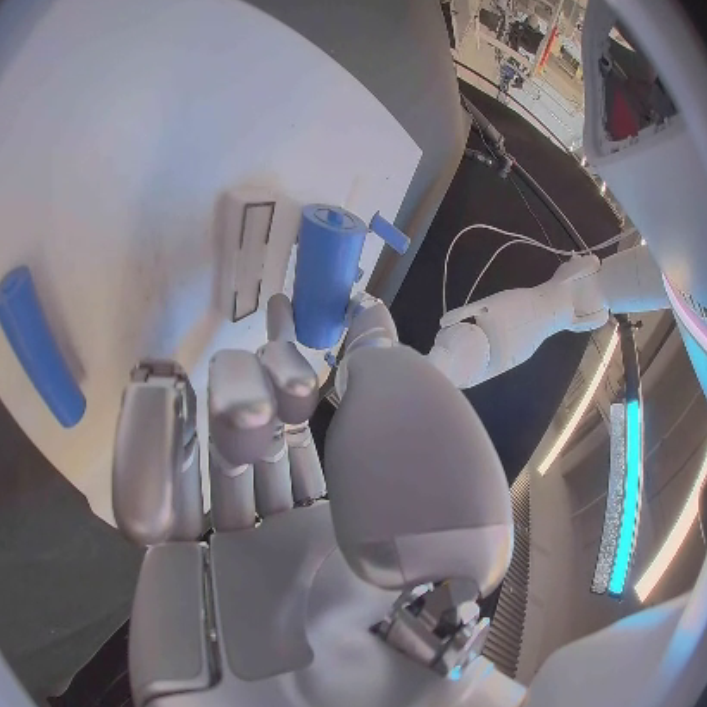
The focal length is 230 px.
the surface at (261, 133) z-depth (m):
0.08
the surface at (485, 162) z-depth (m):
0.55
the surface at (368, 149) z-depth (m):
0.16
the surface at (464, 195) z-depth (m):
0.61
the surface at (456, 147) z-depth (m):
0.43
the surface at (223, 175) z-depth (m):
0.08
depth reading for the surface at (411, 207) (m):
0.36
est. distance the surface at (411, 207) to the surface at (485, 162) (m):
0.44
